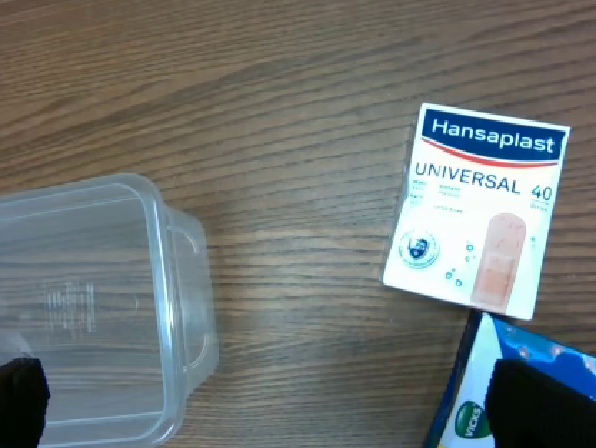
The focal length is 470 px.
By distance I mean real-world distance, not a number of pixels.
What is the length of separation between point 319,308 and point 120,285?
5.67 inches

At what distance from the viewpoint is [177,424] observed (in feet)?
0.715

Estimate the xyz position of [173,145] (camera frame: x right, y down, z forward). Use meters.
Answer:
(-0.091, -0.057, 0.332)

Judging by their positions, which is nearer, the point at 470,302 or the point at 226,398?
the point at 470,302

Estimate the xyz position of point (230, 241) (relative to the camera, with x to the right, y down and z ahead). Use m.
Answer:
(-0.047, 0.012, 0.319)

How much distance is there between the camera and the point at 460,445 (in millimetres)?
256

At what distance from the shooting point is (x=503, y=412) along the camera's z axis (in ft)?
0.300

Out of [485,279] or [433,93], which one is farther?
[433,93]

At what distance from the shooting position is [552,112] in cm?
29.7

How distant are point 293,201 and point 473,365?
145mm

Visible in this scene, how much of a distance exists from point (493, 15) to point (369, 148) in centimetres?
11.7

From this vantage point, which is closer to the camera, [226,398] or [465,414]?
[465,414]

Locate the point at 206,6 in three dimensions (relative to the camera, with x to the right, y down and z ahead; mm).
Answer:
(-69, -163, 339)

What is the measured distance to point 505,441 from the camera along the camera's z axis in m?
0.091

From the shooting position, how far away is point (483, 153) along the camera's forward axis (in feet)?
0.854

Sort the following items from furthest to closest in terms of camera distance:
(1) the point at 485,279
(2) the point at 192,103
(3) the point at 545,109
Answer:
(2) the point at 192,103
(3) the point at 545,109
(1) the point at 485,279

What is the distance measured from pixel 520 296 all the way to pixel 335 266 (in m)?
0.107

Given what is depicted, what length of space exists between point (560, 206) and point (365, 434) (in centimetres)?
18.3

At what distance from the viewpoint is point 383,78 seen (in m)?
0.314

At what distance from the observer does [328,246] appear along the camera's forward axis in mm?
309

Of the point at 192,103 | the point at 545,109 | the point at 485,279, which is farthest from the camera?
the point at 192,103

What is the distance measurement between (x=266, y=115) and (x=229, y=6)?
90mm

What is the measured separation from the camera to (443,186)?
10.29 inches
